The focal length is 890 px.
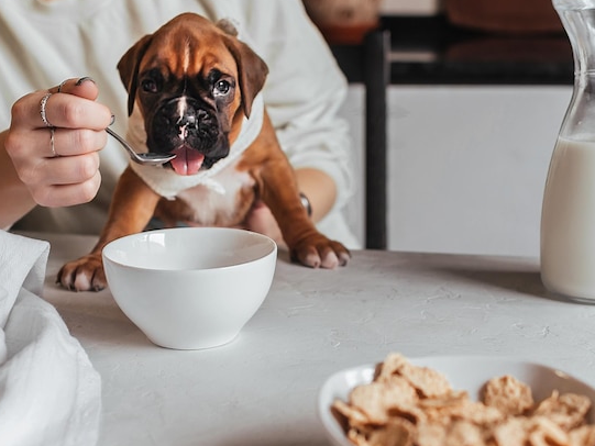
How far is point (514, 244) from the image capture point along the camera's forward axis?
2.10 metres

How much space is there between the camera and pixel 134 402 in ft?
1.89

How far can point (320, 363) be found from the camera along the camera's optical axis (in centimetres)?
64

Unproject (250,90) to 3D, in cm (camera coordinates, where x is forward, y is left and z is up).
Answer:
(82, 4, 12)

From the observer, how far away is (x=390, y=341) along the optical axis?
0.69m

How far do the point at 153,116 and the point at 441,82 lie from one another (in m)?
1.30

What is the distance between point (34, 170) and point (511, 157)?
4.81ft

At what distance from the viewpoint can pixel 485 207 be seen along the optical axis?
2.07 meters

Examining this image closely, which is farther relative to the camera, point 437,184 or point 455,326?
point 437,184

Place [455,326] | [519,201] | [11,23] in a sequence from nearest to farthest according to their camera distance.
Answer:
[455,326], [11,23], [519,201]

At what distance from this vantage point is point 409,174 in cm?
212

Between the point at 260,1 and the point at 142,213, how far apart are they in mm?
472

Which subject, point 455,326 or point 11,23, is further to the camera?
point 11,23

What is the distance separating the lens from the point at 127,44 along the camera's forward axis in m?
1.16

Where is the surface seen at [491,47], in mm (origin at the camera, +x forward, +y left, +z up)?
(2105, -458, 415)

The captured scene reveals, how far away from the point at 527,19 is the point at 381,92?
1.11m

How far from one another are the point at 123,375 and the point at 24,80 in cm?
68

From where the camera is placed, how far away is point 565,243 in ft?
2.55

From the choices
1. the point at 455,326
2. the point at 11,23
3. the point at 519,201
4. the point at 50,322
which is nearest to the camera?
the point at 50,322

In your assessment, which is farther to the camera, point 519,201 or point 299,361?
point 519,201

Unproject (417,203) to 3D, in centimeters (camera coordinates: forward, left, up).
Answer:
(213, -29, 5)

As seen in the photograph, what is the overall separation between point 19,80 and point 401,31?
1.38 m

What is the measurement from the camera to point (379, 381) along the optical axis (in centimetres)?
49
